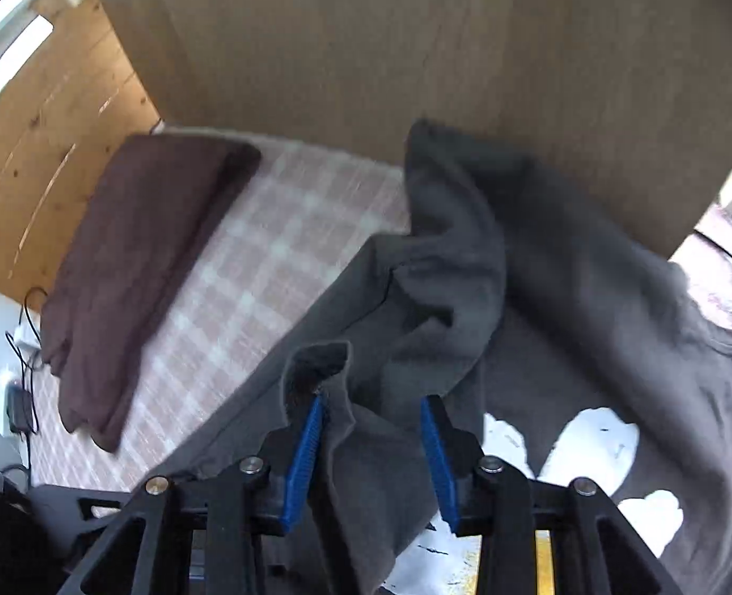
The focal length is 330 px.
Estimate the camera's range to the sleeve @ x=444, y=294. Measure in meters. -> 0.146 m
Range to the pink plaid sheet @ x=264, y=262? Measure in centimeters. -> 19.8 cm
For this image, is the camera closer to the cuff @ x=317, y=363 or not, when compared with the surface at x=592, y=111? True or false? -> false
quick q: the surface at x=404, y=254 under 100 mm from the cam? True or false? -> false
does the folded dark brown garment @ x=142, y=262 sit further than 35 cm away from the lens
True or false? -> false
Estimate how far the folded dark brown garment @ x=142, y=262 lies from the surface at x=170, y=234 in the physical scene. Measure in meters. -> 0.036 m
